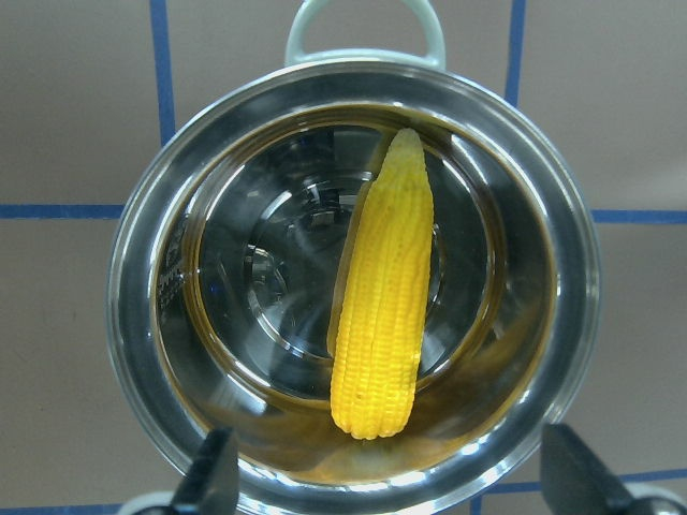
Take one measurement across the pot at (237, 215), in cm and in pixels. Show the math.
Real size ≈ 23.5 cm
Endpoints: (181, 470), (525, 117)
Size in the image = √((525 − 181)² + (470 − 117)²) = 493 px
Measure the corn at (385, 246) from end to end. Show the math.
Real size ≈ 17.8 cm
Endpoints: (365, 438), (398, 131)
Size in the image = √((398 − 365)² + (438 − 131)²) = 309 px
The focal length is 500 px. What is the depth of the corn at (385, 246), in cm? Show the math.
Depth = focal length × real size ÷ size in the image = 500 × 17.8 ÷ 309 = 28.8 cm
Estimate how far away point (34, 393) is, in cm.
36.9
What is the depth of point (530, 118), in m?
0.35
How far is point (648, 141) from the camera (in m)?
0.37
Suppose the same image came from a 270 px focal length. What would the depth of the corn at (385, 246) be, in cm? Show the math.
Depth = focal length × real size ÷ size in the image = 270 × 17.8 ÷ 309 = 15.6 cm
